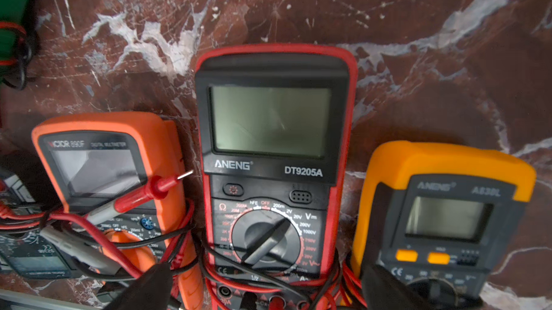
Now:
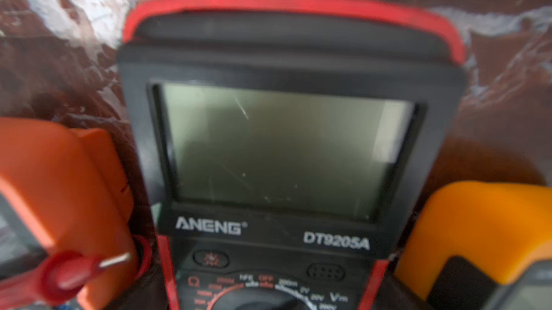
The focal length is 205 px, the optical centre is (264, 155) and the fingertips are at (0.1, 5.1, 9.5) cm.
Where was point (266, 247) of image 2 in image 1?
[264, 178]
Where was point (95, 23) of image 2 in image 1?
[175, 63]
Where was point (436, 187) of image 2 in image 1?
[374, 148]
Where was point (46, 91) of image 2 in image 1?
[143, 101]
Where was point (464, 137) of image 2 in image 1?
[395, 117]
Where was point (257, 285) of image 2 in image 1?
[260, 208]
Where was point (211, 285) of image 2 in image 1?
[233, 210]
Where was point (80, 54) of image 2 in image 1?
[164, 80]
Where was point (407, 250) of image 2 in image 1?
[363, 192]
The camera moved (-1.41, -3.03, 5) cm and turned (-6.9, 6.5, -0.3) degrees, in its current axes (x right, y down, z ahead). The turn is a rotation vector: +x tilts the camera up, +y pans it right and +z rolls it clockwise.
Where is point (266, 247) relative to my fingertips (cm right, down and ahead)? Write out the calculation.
In image 1: (264, 178)
Lens distortion: small
Corrected for the turn = (264, 178) rotated by (6.9, -6.5, 0.3) degrees = (241, 153)
Parallax in y = 153 − 247 = -94 px
Pixels from centre = 153 − 155 = -2 px
Depth = (focal length × move down − pixels from centre × move ahead) ÷ parallax = (205 × (-3.03) − (-2) × 5) ÷ (-94) = (-621.15 − (-10)) ÷ (-94) = -611.15 ÷ (-94) = 6.5 cm
Right of the camera ≈ 0.1 cm
Down from the camera ≈ 2.7 cm
From the fingertips = (right, down, depth) − fingertips = (0.1, 2.7, 6.5) − (0.1, 5.1, 9.5) = (0.0, -2.4, -3.0) cm
Would the fingertips close on that exact spot? no
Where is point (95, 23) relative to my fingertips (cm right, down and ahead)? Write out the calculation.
In image 1: (175, 63)
Lens distortion: small
Corrected for the turn = (175, 63) rotated by (6.9, -6.5, 0.3) degrees = (139, 24)
Parallax in x = 139 − 95 = 44 px
Pixels from centre = 139 − 264 = -125 px
Depth = (focal length × move right − pixels from centre × move ahead) ÷ parallax = (205 × (-1.41) − (-125) × 5) ÷ 44 = (-289.05 − (-625)) ÷ 44 = 335.95 ÷ 44 = 7.6 cm
Right of the camera ≈ -6.3 cm
Down from the camera ≈ -4.6 cm
From the fingertips = (right, down, depth) − fingertips = (-6.3, -4.6, 7.6) − (0.1, 5.1, 9.5) = (-6.4, -9.7, -1.9) cm
Would the fingertips close on that exact spot? no
